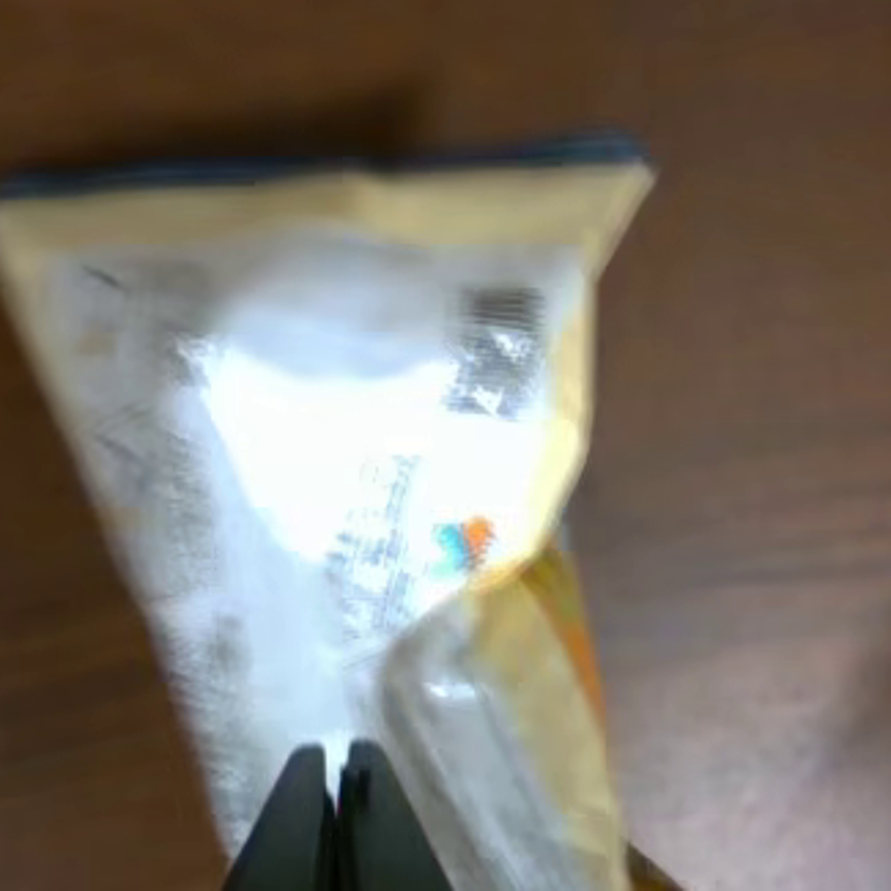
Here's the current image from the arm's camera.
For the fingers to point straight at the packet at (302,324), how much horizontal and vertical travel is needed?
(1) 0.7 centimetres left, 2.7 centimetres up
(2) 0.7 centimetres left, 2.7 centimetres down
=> (1) 0.7 centimetres left, 2.7 centimetres up
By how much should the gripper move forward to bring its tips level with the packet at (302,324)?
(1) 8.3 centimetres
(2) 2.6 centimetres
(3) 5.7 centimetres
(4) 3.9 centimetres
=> (1) 8.3 centimetres
